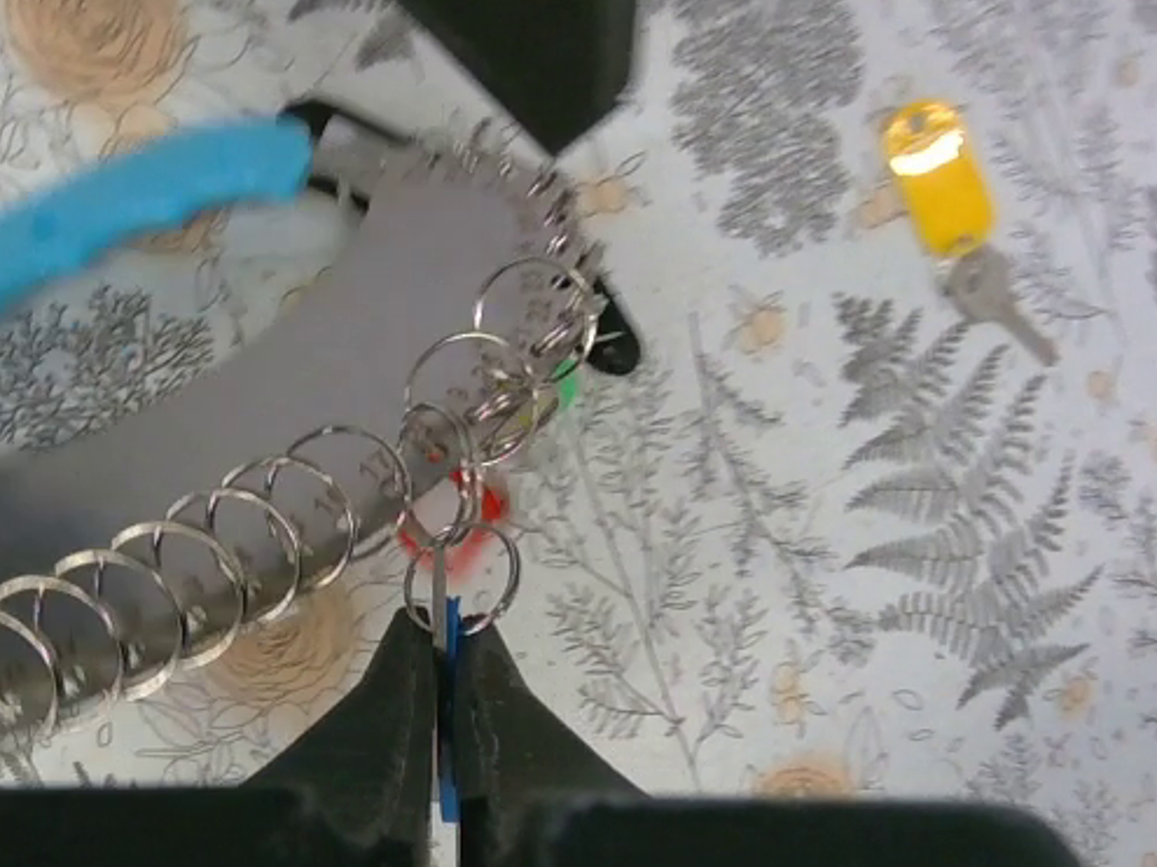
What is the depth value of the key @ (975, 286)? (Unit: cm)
about 29.0 cm
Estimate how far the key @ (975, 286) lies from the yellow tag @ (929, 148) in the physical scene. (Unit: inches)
about 1.8 in
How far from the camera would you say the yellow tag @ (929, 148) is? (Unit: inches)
about 10.8 in
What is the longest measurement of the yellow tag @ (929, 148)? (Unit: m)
about 0.049 m
